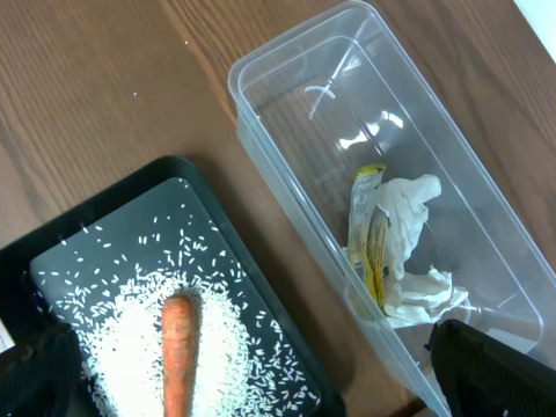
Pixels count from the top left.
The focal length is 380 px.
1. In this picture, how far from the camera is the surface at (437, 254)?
approx. 37.9 cm
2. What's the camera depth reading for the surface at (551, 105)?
approx. 43.5 cm
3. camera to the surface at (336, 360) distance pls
approx. 35.2 cm
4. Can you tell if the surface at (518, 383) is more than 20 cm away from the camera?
no
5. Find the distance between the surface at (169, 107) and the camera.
approx. 35.3 cm
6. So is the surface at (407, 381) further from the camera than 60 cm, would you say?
no
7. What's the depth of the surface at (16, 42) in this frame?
approx. 33.3 cm
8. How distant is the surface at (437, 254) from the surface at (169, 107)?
approx. 29.7 cm
